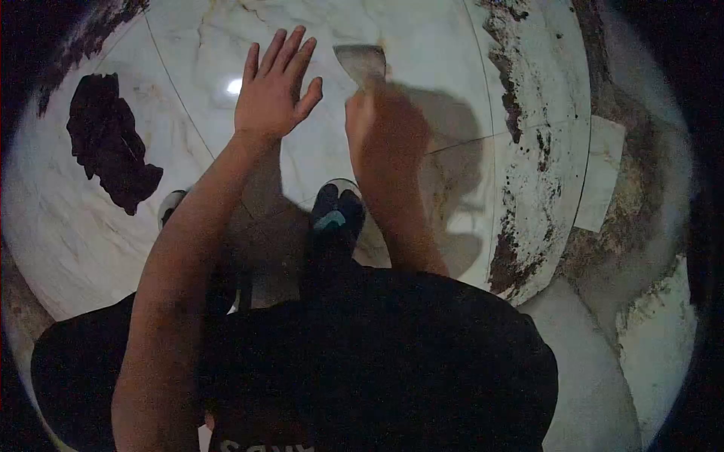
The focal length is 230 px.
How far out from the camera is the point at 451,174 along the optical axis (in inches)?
16.00

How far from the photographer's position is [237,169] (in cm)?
31.4

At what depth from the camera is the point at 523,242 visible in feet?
1.952

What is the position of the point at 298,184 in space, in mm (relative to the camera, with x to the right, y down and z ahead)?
(-93, -109, 375)

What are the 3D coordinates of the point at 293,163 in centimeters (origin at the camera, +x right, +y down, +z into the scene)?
(-9.7, -14.1, 35.4)

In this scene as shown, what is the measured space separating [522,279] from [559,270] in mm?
325

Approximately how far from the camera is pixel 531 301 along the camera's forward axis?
0.854 metres

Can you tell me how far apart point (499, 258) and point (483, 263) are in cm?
6.4

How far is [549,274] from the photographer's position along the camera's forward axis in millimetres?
778

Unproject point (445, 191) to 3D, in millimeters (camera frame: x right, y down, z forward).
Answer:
(185, -115, 430)

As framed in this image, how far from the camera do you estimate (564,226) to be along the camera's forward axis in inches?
23.62

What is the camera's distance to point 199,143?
28.0cm

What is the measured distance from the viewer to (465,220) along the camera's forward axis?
19.36 inches

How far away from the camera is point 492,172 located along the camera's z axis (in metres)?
0.422
